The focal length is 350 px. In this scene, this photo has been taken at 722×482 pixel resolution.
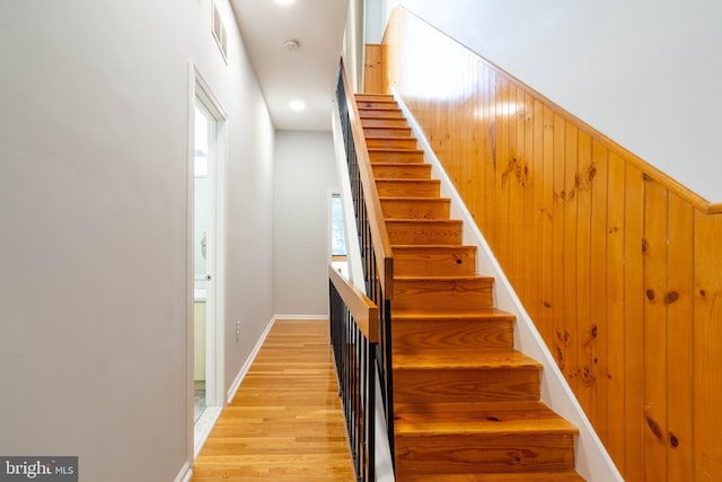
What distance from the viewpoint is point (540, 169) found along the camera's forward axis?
5.61ft

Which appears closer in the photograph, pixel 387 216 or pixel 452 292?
pixel 452 292

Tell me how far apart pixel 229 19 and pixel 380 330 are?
252 cm

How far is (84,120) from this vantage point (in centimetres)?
97

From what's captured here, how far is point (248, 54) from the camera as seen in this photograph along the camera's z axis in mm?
3219

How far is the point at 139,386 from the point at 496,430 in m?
1.39

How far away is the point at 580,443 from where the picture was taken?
4.57 ft

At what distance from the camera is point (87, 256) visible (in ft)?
3.25

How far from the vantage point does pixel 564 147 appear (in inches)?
59.7

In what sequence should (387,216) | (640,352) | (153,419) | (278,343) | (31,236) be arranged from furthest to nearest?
1. (278,343)
2. (387,216)
3. (153,419)
4. (640,352)
5. (31,236)

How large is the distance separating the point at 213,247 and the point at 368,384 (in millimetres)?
1630

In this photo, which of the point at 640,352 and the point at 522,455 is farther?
the point at 522,455

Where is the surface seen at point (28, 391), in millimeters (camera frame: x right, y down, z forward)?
(-759, 343, 792)

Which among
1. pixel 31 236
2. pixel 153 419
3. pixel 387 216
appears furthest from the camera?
pixel 387 216

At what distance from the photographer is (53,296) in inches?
34.1

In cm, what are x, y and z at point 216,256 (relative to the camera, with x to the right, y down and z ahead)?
(-103, 11, 245)

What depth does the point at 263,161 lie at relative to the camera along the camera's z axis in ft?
14.0

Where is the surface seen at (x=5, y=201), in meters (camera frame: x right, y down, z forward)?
(-0.76, -0.08, 0.74)

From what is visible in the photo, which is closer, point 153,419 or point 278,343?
point 153,419

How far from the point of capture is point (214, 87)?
2.23 m

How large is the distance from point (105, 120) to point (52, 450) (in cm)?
92

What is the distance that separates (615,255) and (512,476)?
3.13 ft

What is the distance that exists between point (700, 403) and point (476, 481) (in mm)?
790
